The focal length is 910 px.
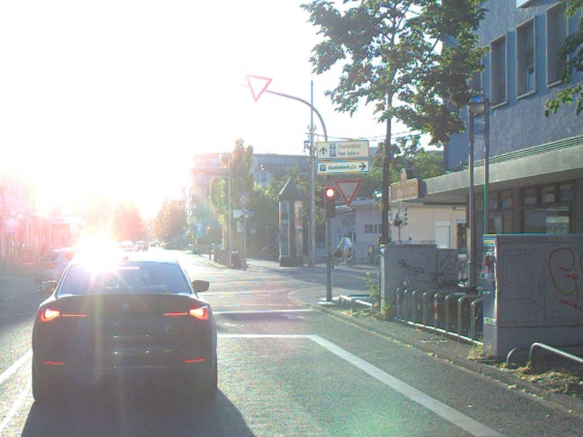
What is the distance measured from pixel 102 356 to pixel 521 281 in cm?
659

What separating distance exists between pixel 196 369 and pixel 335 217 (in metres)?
64.7

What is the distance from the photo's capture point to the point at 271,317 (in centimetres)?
1982

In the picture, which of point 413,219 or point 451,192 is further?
point 413,219

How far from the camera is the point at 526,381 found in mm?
10549

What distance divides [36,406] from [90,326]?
1019mm

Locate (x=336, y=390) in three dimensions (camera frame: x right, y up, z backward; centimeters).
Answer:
(48, -177, -978)

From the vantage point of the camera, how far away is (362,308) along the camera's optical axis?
22390 mm

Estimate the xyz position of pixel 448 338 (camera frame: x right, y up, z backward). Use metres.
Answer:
(2.55, -1.87, -14.89)

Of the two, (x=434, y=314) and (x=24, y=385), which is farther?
(x=434, y=314)

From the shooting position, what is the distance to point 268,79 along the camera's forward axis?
2552cm

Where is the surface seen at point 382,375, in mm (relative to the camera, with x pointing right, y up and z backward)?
(1112, -1831, -11113)

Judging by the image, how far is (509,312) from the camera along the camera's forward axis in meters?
12.5

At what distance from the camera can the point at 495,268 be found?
12.7 metres

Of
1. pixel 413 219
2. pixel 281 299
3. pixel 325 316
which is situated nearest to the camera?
pixel 325 316

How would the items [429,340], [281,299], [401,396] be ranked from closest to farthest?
[401,396]
[429,340]
[281,299]

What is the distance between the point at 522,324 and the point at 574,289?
86 centimetres

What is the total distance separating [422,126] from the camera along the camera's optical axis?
1993 cm

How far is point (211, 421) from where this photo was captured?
805 centimetres

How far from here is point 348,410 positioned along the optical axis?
8623 mm

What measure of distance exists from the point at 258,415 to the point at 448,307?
1113cm

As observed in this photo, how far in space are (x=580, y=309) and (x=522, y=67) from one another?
1267 centimetres

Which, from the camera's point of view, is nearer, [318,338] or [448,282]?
[318,338]
